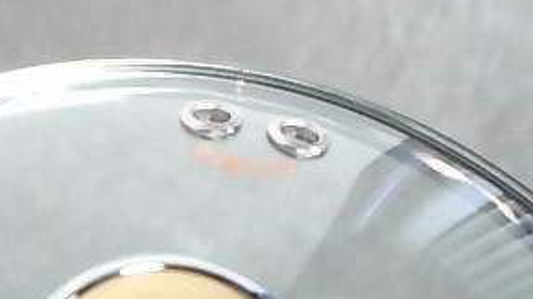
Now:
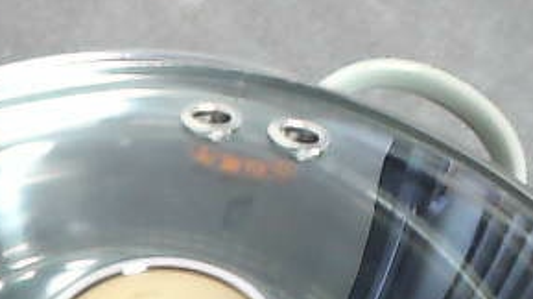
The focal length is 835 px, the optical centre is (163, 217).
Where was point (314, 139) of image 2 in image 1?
moved
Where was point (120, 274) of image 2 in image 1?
moved
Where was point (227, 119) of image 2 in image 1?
moved
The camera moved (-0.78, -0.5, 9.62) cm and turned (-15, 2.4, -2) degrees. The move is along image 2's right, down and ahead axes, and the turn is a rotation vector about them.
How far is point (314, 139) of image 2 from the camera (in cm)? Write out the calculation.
Match in image 1: it moved, so can't triangulate
Depth by eye: about 22.2 cm
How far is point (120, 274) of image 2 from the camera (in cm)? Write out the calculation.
Match in image 1: it moved, so can't triangulate
Depth by eye: about 12.0 cm
